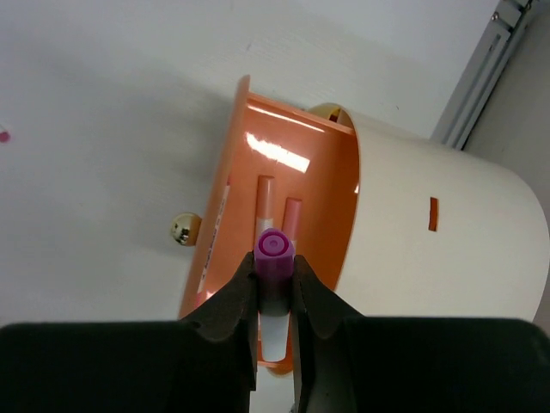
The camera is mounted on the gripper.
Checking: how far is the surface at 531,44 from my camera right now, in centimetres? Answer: 46.3
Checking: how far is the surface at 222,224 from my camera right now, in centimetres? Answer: 24.8
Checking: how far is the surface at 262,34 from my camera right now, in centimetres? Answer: 39.2
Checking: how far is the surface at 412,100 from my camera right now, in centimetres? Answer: 44.9
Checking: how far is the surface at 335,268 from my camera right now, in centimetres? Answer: 20.7
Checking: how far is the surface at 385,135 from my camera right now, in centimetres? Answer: 23.3
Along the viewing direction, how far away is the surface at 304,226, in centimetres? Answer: 25.2
